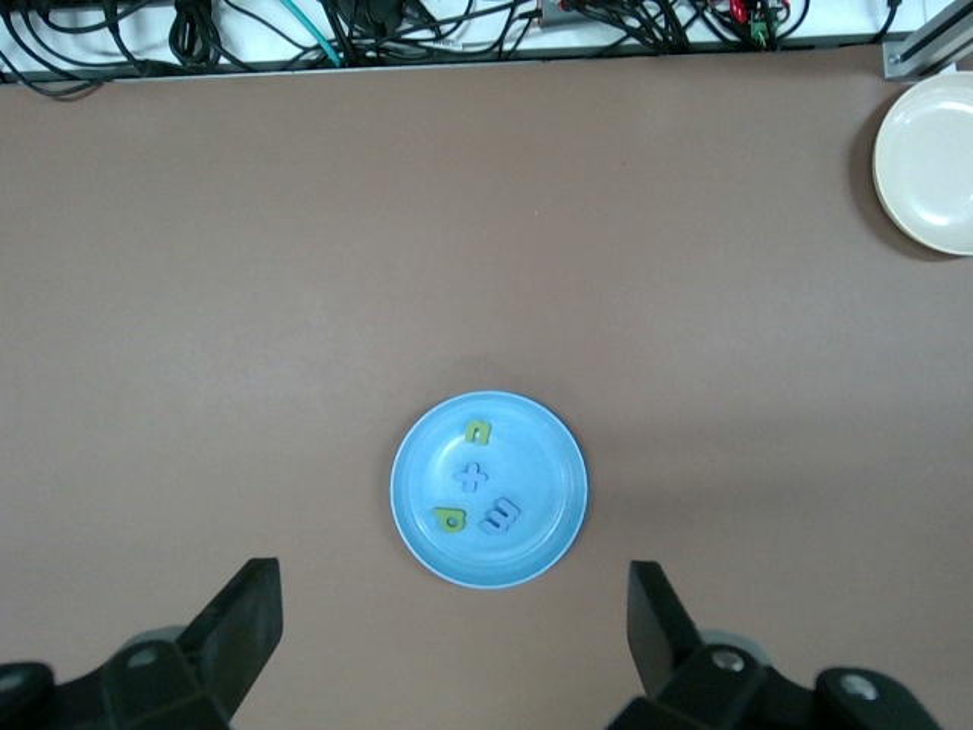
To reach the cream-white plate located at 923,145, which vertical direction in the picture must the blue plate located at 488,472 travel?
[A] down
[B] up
B
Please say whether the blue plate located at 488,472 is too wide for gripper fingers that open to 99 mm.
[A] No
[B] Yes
B
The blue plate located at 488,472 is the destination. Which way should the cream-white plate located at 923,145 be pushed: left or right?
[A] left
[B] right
A
